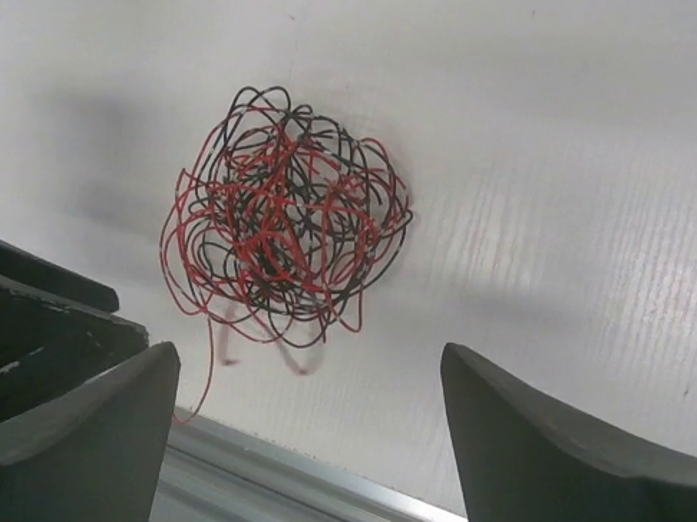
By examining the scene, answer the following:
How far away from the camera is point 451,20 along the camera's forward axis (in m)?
0.275

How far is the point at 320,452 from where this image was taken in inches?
11.73

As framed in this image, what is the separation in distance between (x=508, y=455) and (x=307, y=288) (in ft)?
0.669

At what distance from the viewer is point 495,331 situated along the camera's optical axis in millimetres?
267

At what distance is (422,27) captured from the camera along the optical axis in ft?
0.919

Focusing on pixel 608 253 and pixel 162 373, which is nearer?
pixel 162 373

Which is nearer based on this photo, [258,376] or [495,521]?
[495,521]

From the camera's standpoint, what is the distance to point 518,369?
26.3 cm

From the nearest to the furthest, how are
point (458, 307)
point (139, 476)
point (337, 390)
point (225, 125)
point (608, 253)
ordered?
point (139, 476) < point (608, 253) < point (458, 307) < point (337, 390) < point (225, 125)

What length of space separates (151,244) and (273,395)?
0.390ft

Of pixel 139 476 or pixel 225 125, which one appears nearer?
pixel 139 476

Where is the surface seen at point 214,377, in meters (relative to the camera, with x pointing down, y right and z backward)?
(0.068, -0.078, -0.320)

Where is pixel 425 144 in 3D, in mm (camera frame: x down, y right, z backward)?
(-57, 37, -278)

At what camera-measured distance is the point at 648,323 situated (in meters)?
0.245

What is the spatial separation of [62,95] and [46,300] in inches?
7.86

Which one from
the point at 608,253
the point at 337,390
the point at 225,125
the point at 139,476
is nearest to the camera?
the point at 139,476

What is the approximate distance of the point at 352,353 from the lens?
292 mm

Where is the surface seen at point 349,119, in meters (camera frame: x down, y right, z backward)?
(-0.073, 0.000, -0.292)

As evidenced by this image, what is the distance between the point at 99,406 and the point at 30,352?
0.486 feet

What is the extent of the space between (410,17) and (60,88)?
23.2cm

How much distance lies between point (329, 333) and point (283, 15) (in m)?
0.173

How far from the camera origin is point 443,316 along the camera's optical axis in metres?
0.275

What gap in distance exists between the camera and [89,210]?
351 millimetres
